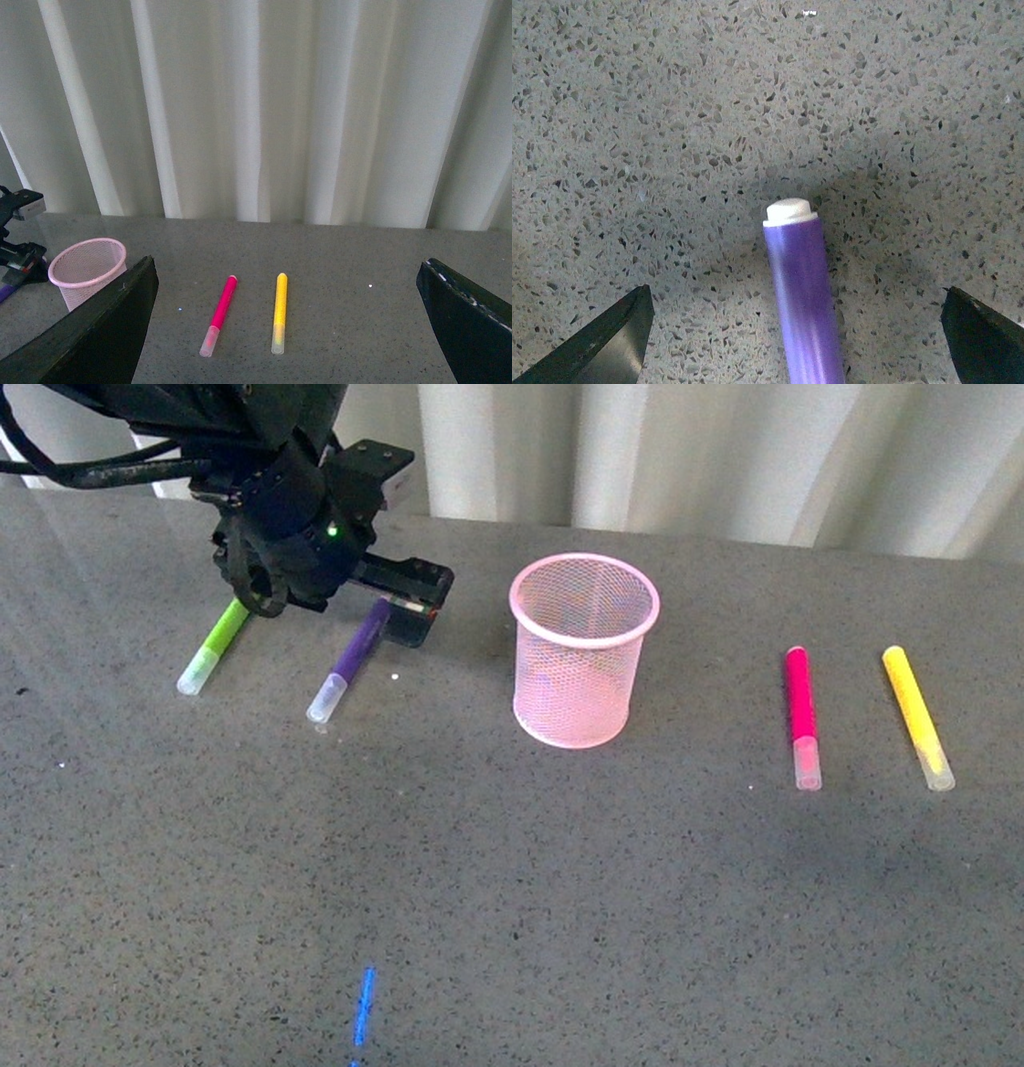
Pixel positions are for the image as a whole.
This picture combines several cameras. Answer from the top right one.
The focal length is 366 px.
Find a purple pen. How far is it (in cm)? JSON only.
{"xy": [806, 320], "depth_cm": 9.8}
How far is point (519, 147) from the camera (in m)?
0.114
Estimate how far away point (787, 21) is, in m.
0.105
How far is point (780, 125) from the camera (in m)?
0.108
